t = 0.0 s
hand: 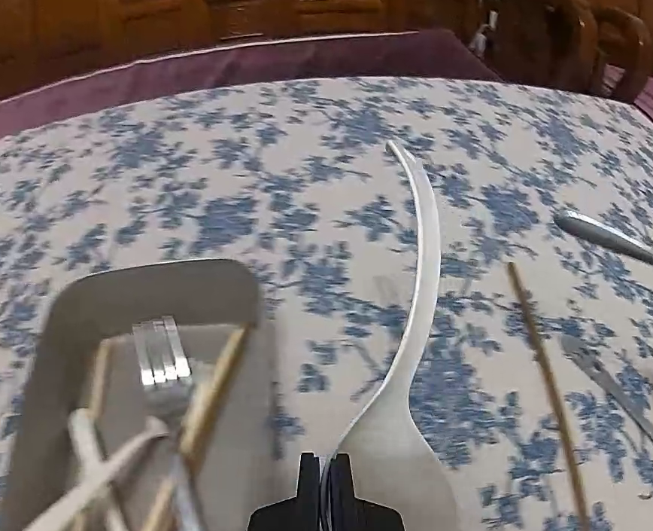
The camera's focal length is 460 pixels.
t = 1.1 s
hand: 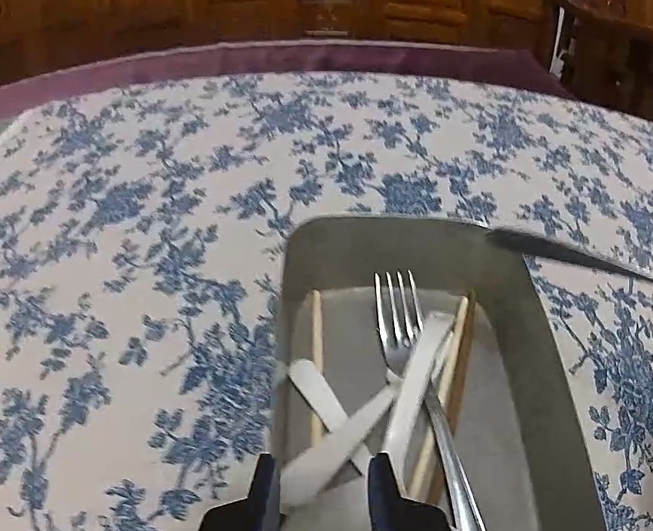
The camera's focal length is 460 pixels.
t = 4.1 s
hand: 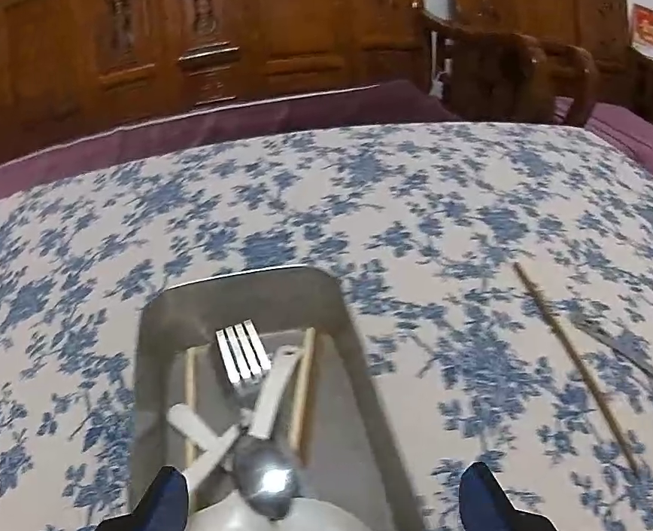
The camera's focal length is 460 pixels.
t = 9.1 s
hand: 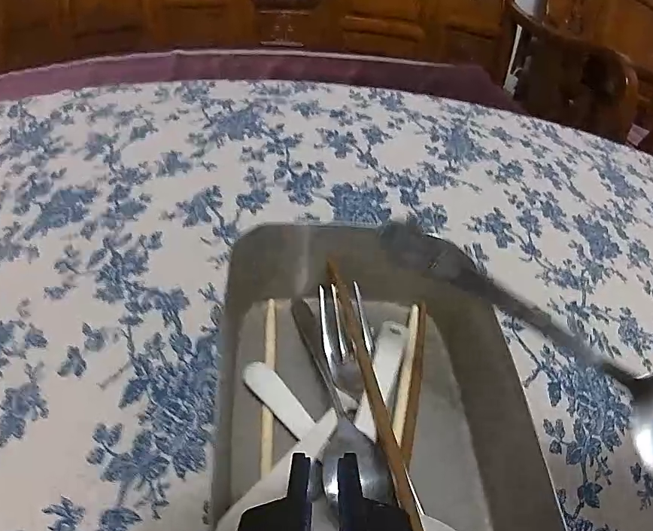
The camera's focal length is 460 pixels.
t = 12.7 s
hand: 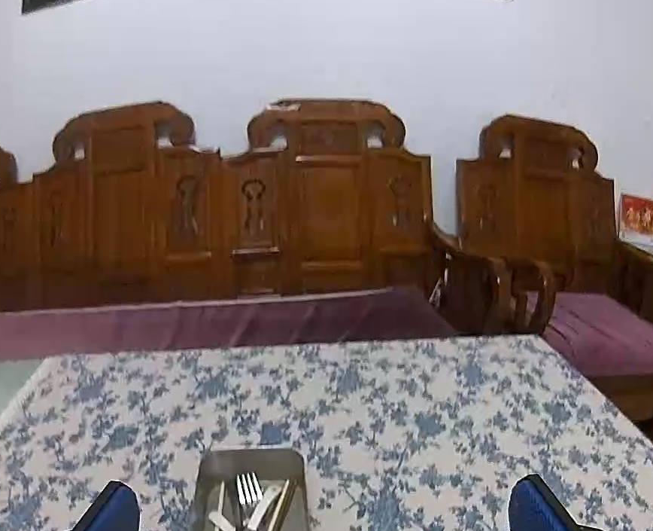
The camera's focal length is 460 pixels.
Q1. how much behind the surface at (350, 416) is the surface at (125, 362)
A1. 15.3 cm

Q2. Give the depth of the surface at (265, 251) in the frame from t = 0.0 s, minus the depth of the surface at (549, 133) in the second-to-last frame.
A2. -24.7 cm

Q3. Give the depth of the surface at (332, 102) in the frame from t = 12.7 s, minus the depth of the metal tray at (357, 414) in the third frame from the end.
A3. 124.5 cm

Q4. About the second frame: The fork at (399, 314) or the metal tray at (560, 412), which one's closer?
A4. The metal tray

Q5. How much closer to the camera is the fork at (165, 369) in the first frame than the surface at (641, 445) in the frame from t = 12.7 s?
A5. 32.7 cm

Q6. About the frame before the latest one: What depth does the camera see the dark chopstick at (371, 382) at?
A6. 19.8 cm

